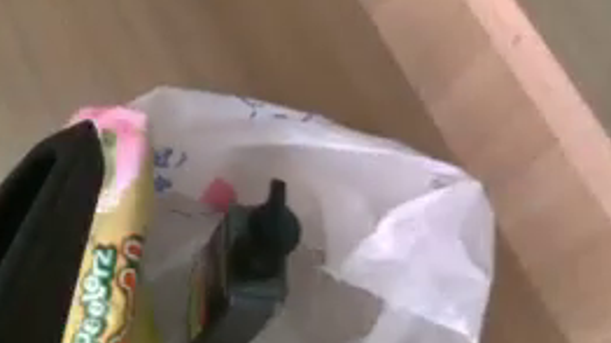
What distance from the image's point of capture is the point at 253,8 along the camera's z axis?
1.953ft

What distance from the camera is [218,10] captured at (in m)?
0.585

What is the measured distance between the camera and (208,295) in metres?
0.431

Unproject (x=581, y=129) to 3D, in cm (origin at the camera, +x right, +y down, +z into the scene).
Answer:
(12.5, -1.9, 33.8)

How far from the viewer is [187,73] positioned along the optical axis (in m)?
0.552

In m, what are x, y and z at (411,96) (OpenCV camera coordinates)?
(0.084, -0.058, 0.592)

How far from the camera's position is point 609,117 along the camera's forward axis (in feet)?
1.098

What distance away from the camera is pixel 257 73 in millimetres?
566

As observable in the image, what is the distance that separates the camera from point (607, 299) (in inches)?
18.66

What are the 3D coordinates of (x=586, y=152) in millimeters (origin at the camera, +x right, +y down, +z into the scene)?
(127, -8, 338)

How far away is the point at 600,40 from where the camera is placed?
359 millimetres

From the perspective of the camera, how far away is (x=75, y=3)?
0.555 metres
